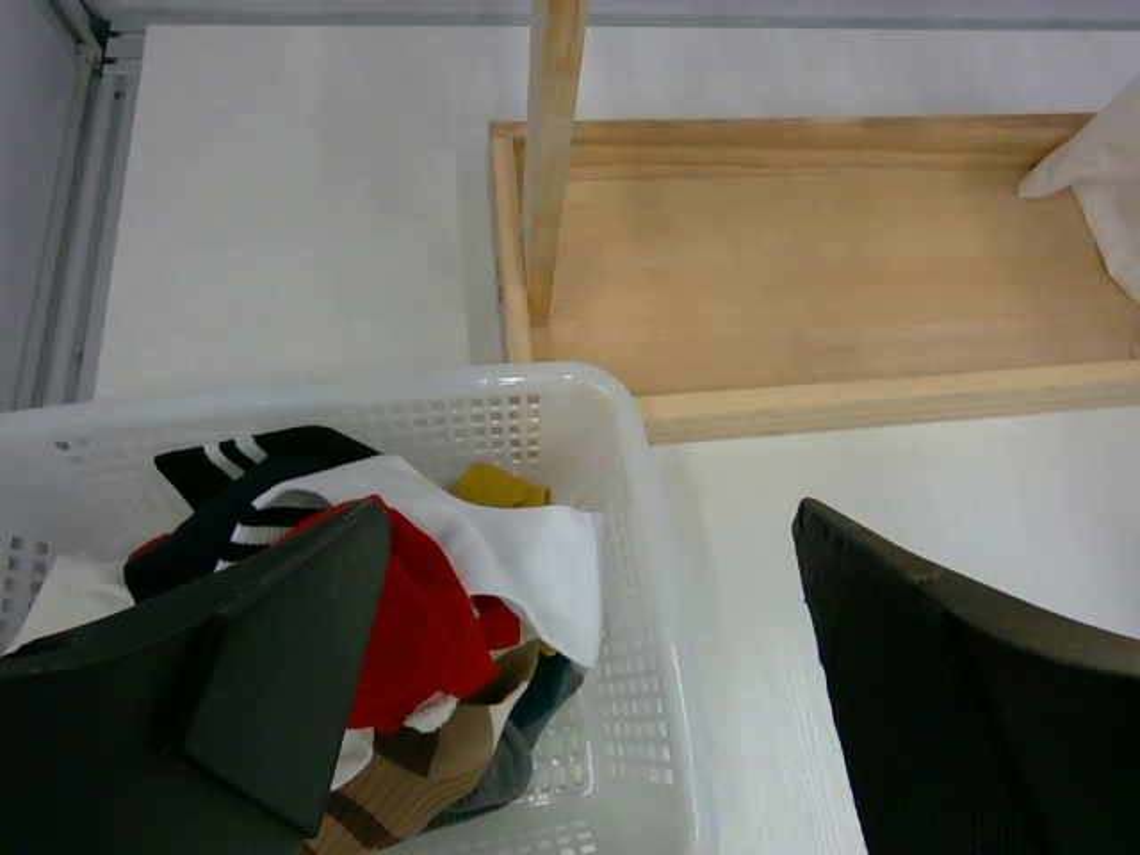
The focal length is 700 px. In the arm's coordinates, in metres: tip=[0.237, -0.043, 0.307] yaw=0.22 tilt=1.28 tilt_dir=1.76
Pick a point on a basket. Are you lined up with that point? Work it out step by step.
Basket: at (618, 784)
Where the gripper would land, going straight down: (545, 637)
Gap right in the picture ≈ 0.042 m
Gap up in the picture ≈ -0.070 m
Picture right, in the arm's axes = (cos(yaw), sin(yaw)) = (cos(0.22), sin(0.22)) = (0.976, 0.218)
Picture up, in the arm's axes = (-sin(yaw), cos(yaw)) = (-0.218, 0.976)
Move = gap right · picture right + gap up · picture up = 0.042 · (0.976, 0.218) + (-0.070) · (-0.218, 0.976) = (0.056, -0.059) m
New position = tip + move = (0.237, -0.043) + (0.056, -0.059) = (0.293, -0.102) m
Distance to move = √(0.056² + (-0.059)²) = 0.081 m
Lined up (within 0.02 m)? 0.081 ≥ 0.02, so no
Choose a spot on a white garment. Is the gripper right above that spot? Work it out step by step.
White garment: at (524, 556)
Where the gripper would land, going straight down: (545, 637)
Gap right in the picture ≈ -0.013 m
Gap up in the picture ≈ 0.040 m
Picture right, in the arm's axes = (cos(yaw), sin(yaw)) = (cos(0.22), sin(0.22)) = (0.976, 0.218)
Picture up, in the arm's axes = (-sin(yaw), cos(yaw)) = (-0.218, 0.976)
Move = gap right · picture right + gap up · picture up = -0.013 · (0.976, 0.218) + 0.040 · (-0.218, 0.976) = (-0.021, 0.036) m
New position = tip + move = (0.237, -0.043) + (-0.021, 0.036) = (0.216, -0.007) m
Distance to move = √((-0.021)² + 0.036²) = 0.042 m
Lined up (within 0.02 m)? 0.042 ≥ 0.02, so no
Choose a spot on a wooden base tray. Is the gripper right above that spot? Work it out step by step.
Wooden base tray: at (777, 275)
Where the gripper would land, going straight down: (545, 637)
Gap right in the picture ≈ 0.171 m
Gap up in the picture ≈ 0.276 m
Picture right, in the arm's axes = (cos(yaw), sin(yaw)) = (cos(0.22), sin(0.22)) = (0.976, 0.218)
Picture up, in the arm's axes = (-sin(yaw), cos(yaw)) = (-0.218, 0.976)
Move = gap right · picture right + gap up · picture up = 0.171 · (0.976, 0.218) + 0.276 · (-0.218, 0.976) = (0.107, 0.307) m
New position = tip + move = (0.237, -0.043) + (0.107, 0.307) = (0.344, 0.264) m
Distance to move = √(0.107² + 0.307²) = 0.325 m
Lined up (within 0.02 m)? 0.325 ≥ 0.02, so no
